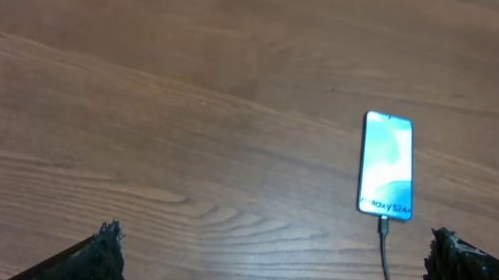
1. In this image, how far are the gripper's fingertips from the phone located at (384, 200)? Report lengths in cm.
38.1 cm
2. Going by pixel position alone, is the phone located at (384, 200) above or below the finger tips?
above
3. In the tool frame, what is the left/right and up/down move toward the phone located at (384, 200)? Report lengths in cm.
right by 14.3 cm and down by 20.4 cm
